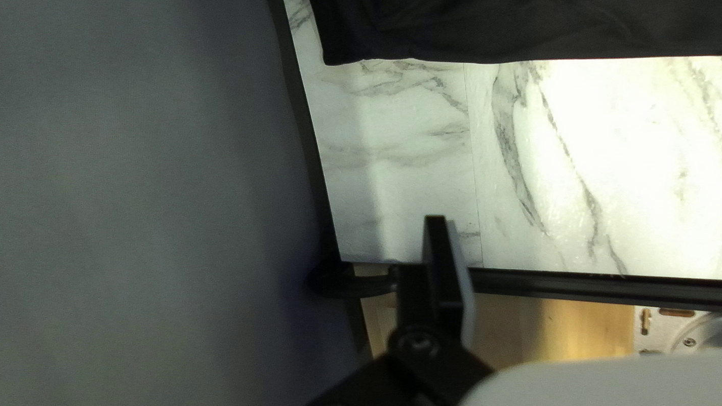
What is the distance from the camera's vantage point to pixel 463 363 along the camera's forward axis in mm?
94

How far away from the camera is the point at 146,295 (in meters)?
0.400

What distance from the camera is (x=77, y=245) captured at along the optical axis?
13.88 inches

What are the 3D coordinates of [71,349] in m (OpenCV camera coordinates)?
(-0.184, 0.093, 0.347)

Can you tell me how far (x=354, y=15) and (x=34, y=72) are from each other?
0.240 meters

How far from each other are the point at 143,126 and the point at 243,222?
0.415 feet

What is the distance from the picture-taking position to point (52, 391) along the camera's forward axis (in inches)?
13.27

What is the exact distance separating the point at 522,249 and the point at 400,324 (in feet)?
1.398

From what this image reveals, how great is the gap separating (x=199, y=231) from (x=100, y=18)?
0.542 ft

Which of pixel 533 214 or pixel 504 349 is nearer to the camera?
pixel 533 214

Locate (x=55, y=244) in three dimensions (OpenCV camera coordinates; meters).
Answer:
(-0.187, 0.026, 0.340)

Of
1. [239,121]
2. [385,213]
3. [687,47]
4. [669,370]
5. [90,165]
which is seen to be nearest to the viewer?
[669,370]

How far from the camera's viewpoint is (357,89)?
0.507 m

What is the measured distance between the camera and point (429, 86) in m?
0.480

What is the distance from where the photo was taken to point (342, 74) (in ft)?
1.664

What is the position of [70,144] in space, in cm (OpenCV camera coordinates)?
(-18.1, -3.6, 34.9)

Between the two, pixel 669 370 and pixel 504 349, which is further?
pixel 504 349

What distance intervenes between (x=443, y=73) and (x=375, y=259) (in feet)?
0.690

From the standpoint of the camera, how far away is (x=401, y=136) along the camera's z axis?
20.07 inches

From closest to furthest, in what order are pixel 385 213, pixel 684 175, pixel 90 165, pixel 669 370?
pixel 669 370, pixel 90 165, pixel 684 175, pixel 385 213

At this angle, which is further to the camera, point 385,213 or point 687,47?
point 385,213

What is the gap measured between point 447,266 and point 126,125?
32.8cm

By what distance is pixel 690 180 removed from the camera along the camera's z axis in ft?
1.390
